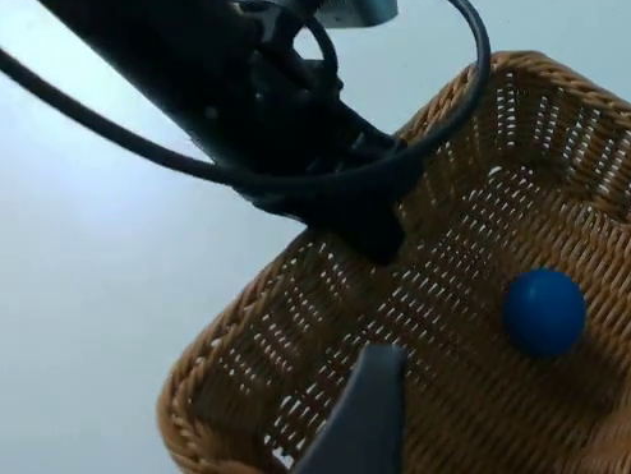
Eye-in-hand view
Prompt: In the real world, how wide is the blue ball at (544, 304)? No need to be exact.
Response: 5 cm or so.

